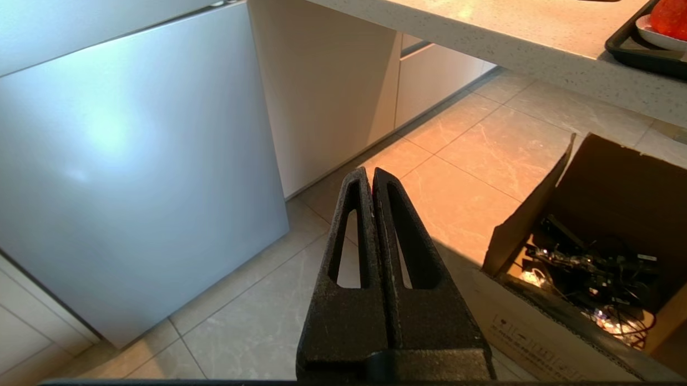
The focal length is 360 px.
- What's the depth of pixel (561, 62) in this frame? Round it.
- About 42 centimetres.
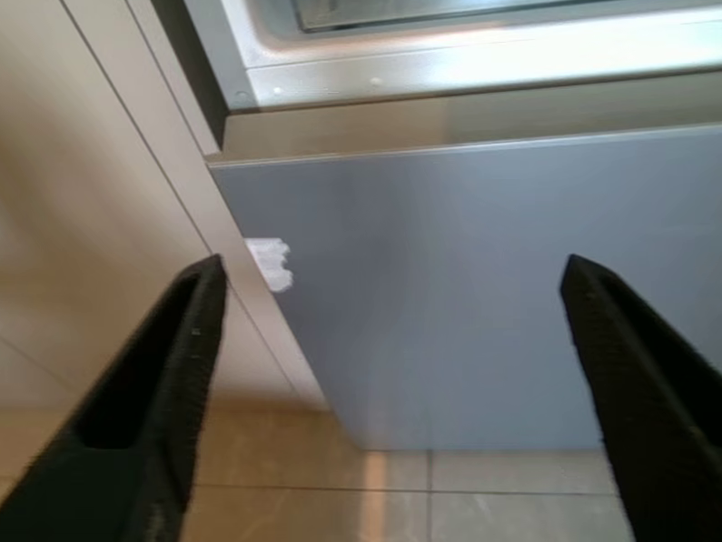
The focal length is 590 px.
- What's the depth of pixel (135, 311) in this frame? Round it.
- About 82 centimetres.
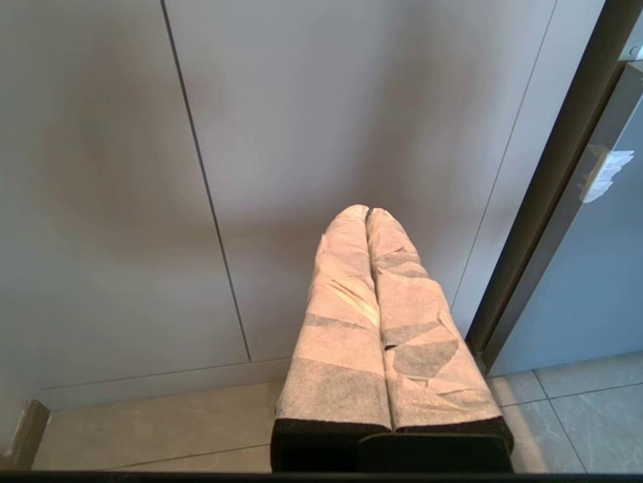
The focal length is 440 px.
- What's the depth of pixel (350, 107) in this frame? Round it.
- About 57 centimetres.
